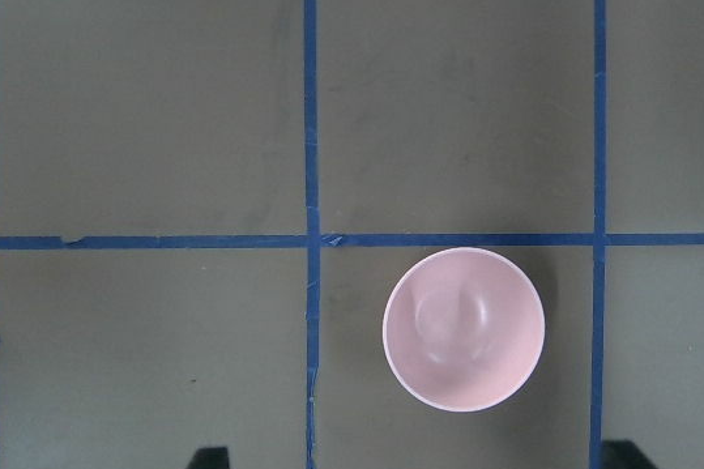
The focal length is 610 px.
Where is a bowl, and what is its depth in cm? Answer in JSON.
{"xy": [463, 316], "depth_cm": 48.7}
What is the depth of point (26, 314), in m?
0.45
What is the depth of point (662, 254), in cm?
50.6
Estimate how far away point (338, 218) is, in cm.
47.6
